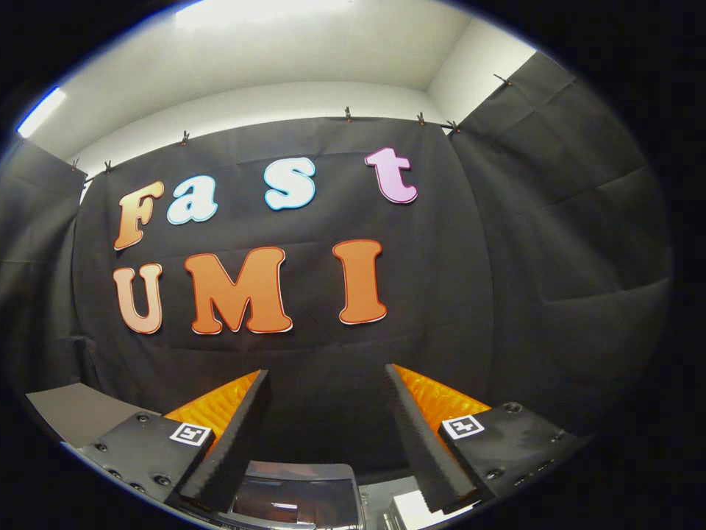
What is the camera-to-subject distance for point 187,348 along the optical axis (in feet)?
2.141

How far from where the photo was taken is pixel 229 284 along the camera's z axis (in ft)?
2.356

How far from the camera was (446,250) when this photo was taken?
869mm

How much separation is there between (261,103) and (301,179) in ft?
2.837

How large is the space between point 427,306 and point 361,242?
35.7 cm

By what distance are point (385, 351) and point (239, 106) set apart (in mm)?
1675

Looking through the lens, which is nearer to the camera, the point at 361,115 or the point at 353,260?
the point at 353,260

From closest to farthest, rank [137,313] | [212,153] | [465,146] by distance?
[137,313], [212,153], [465,146]

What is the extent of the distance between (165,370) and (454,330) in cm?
115.6

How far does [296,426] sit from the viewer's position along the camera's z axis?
0.664 m

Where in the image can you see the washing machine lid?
(296, 493)

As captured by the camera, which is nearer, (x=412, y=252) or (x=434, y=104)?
(x=412, y=252)

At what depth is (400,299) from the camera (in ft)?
2.660

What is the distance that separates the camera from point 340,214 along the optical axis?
82.6 cm

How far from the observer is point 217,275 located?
716 mm

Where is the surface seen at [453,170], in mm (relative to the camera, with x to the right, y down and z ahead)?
(470, -489, 929)

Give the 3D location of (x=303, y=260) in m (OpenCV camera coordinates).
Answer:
(-0.164, -0.016, 0.777)

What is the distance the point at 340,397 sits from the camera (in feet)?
2.356
